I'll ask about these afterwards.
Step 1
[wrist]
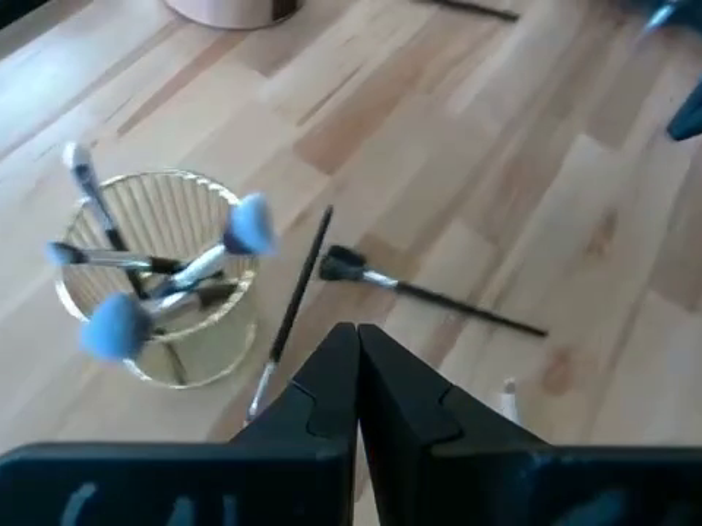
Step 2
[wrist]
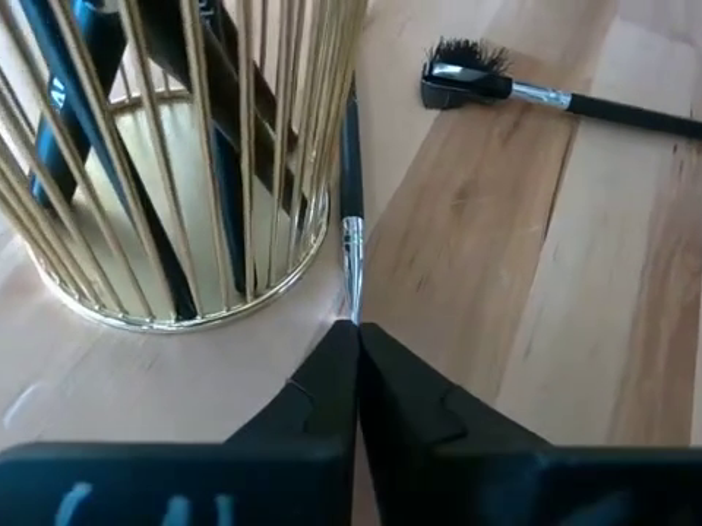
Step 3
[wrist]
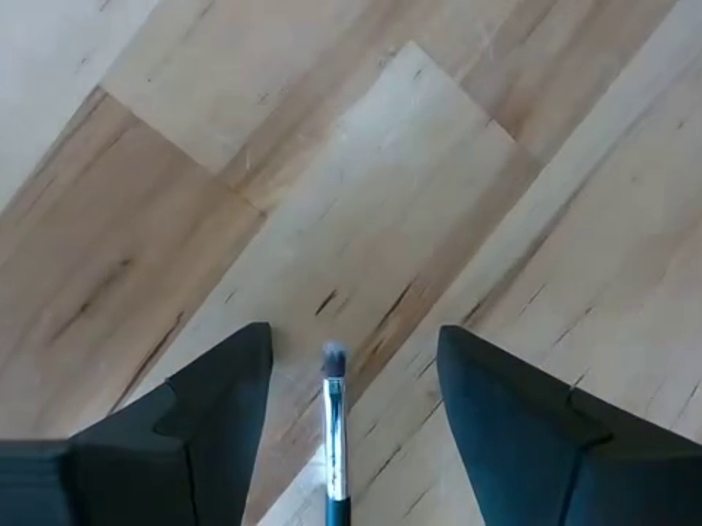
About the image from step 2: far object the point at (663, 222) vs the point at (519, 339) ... The point at (663, 222)
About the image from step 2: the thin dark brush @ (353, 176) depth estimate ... 125 millimeters
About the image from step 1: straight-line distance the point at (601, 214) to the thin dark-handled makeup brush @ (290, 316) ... 248 millimeters
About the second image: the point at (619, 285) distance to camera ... 126 millimeters
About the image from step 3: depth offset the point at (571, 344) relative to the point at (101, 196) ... 30 millimeters
